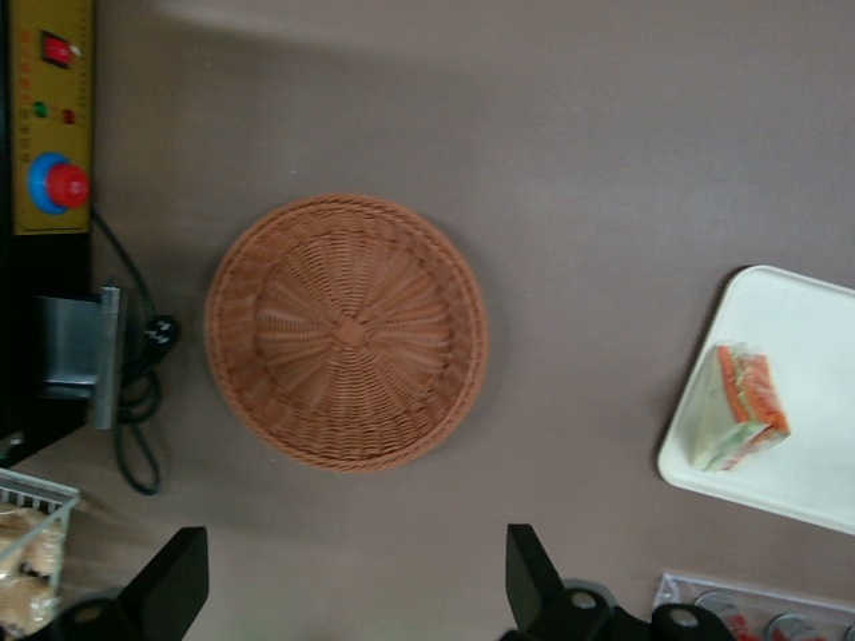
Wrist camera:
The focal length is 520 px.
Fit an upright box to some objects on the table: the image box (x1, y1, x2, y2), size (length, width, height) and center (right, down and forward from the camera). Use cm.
1. round wicker basket: [206, 195, 488, 471], [28.4, 28.0, 5.8], [-8.5, 1.5, 55.5] cm

